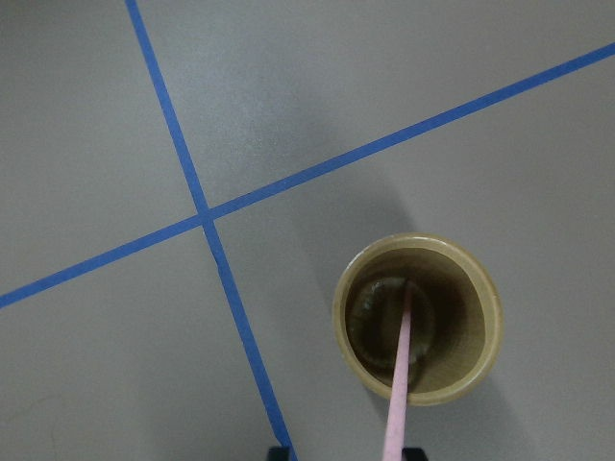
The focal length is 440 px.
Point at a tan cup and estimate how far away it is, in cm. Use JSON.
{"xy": [363, 326], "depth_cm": 33.2}
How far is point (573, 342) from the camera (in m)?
0.32
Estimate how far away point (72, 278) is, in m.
0.37
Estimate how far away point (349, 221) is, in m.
0.36
